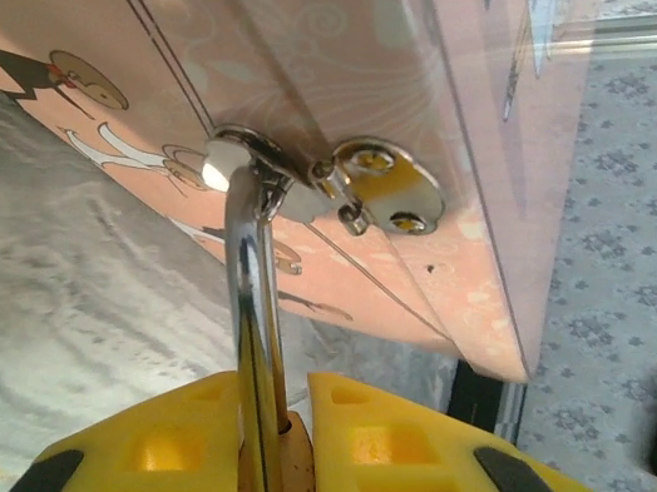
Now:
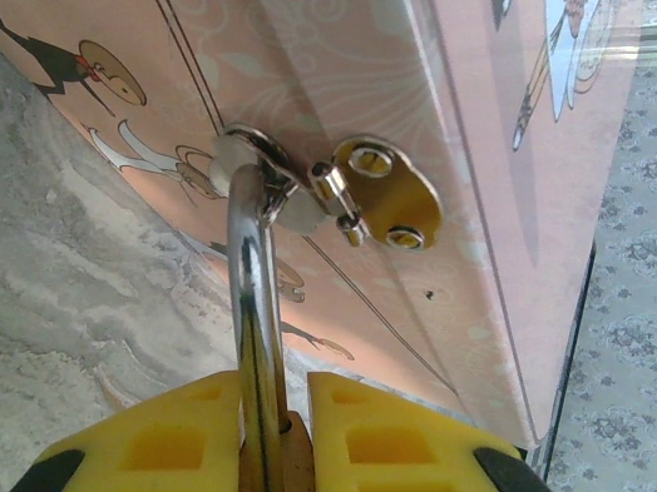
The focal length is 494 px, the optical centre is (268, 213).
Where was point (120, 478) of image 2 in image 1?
on the gripper
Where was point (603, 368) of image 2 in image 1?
[563, 360]
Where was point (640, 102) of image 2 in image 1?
[592, 94]
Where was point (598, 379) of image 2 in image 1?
[558, 372]
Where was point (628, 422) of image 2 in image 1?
[588, 413]
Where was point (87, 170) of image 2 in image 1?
out of view
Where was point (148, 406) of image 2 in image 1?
on the gripper
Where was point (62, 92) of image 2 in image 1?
moved
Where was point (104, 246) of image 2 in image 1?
out of view
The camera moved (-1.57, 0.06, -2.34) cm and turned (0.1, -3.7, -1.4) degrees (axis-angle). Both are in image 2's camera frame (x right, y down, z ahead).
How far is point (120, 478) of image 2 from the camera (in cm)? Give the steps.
In image 1: it moves with the camera, so can't triangulate
Depth ≈ 5.8 cm
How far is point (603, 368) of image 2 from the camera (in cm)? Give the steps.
In image 1: (563, 360)
Lens distortion: small
Corrected for the turn = (563, 360) rotated by (-0.1, 3.7, 1.4) degrees = (604, 375)
Parallax in y = 375 - 368 = 7 px, too small to triangulate
Depth ≈ 62.5 cm
